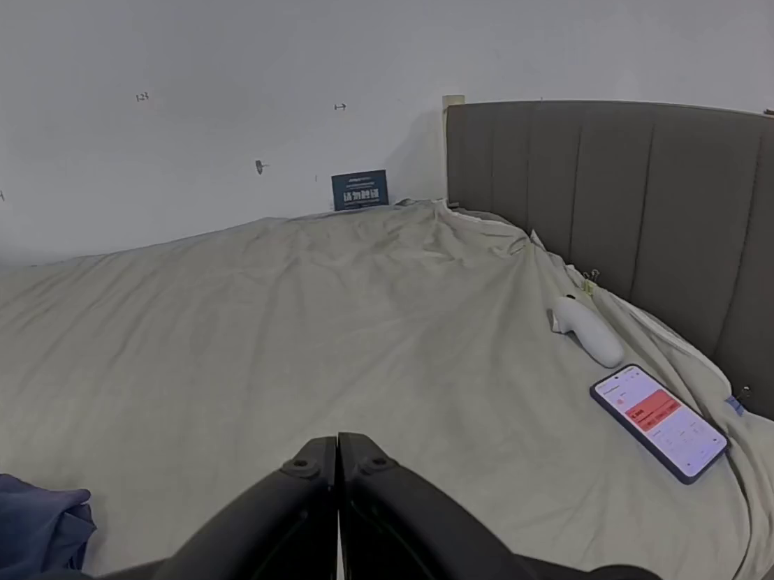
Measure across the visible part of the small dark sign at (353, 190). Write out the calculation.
Actual span ≈ 17.5 cm
Edge pixels: (333, 193), (386, 187)
Span in the image = √((386 - 333)² + (193 - 187)²) = 53 px
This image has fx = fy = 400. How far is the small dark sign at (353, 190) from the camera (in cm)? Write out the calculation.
Depth = focal length × actual span / span in the image = 400 × 17.5 / 53 = 132.1 cm
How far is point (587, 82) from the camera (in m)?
1.230
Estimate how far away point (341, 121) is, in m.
1.180
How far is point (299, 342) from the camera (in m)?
0.543
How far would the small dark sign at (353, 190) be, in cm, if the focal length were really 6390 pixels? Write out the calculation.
Depth = focal length × actual span / span in the image = 6390 × 17.5 / 53 = 2109.9 cm
